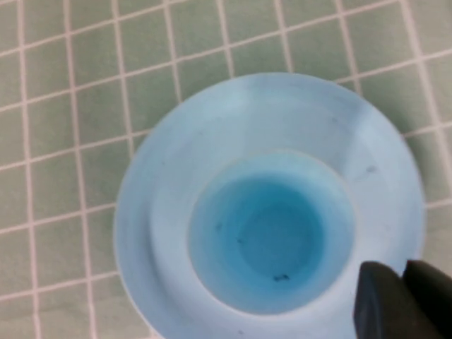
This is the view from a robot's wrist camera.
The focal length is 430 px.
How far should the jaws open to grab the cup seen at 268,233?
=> roughly 11.3 cm
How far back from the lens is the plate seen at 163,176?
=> That's 30.4 cm.
